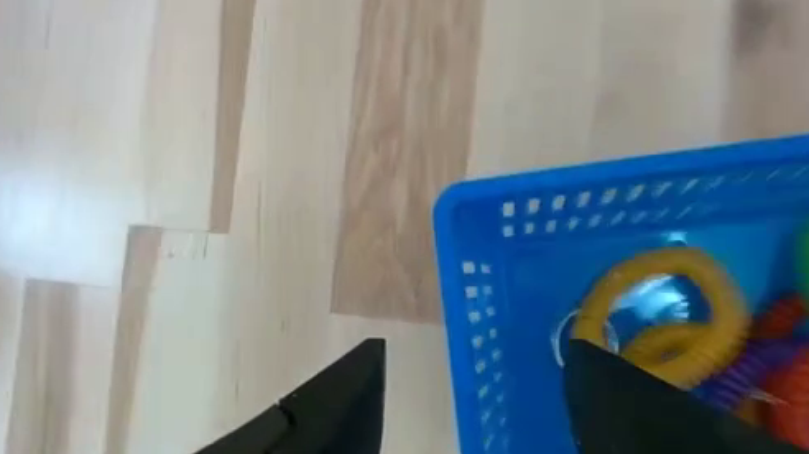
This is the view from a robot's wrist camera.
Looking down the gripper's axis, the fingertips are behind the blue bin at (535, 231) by 8 cm.
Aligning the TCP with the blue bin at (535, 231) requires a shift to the right.
